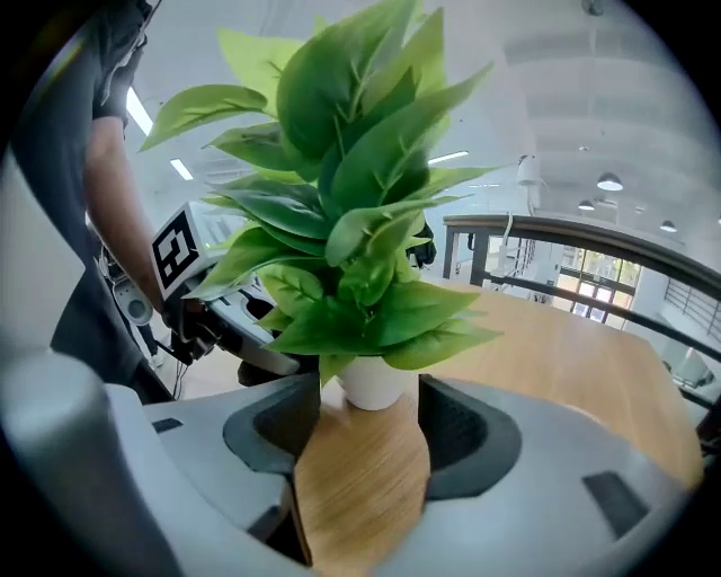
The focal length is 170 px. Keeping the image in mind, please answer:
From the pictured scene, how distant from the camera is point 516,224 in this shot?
45.1 cm

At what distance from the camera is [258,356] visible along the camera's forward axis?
0.13 metres

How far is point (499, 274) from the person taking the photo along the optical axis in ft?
1.86

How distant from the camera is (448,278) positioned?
0.78 m

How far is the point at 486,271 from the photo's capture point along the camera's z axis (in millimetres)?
615

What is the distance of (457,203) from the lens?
3982 millimetres

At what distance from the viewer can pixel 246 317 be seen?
142 mm

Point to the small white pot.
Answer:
(375, 381)

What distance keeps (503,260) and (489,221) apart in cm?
16.2

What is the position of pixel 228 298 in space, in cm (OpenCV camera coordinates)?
(-13.4, 0.7, 14.1)

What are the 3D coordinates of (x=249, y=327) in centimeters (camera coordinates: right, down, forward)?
(-10.3, 3.2, 13.4)

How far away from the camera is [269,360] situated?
0.436ft
